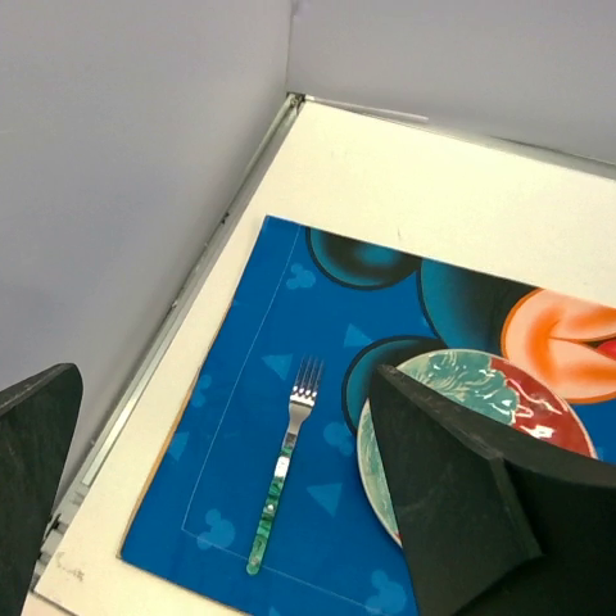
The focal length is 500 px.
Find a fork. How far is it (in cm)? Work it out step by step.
Pixel: (307, 381)
Opposite edges: (246, 567), (315, 359)
Size in the image = √((315 - 246)² + (567 - 359)²) = 219 px
Real size ≈ 21.4 cm
Depth = focal length × real size / size in the image = 500 × 21.4 / 219 = 48.9 cm
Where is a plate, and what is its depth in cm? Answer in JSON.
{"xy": [481, 381], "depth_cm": 50.2}
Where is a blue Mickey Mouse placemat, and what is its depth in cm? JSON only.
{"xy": [356, 304], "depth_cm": 56.9}
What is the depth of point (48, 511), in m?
0.12
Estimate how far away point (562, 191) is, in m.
0.64
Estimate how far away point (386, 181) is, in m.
0.66
